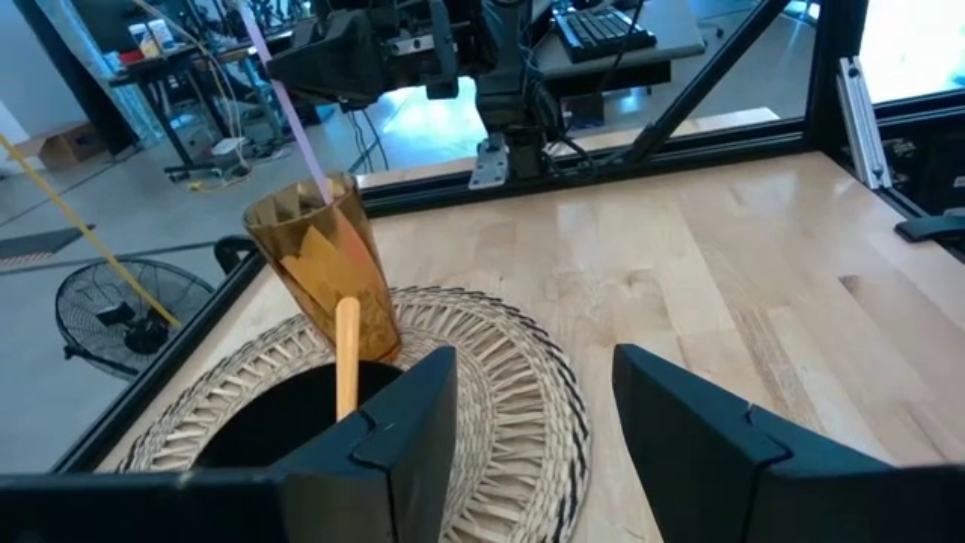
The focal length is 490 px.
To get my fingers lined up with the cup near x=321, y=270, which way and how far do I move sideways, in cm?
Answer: Left: 13.3 centimeters
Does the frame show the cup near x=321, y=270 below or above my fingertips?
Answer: Above
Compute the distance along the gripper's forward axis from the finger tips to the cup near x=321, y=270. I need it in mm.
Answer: 244 millimeters
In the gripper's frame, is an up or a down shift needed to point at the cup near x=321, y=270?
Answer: Down
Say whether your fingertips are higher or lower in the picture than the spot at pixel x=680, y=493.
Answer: Higher
